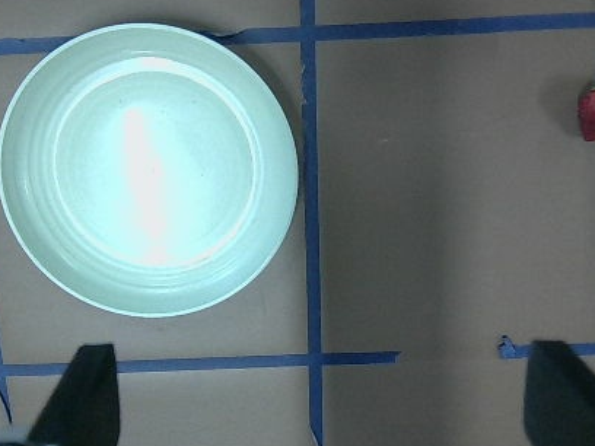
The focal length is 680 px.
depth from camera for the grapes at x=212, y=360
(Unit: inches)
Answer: No grapes in view, so I can't say.
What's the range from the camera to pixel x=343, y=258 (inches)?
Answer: 19.4 inches
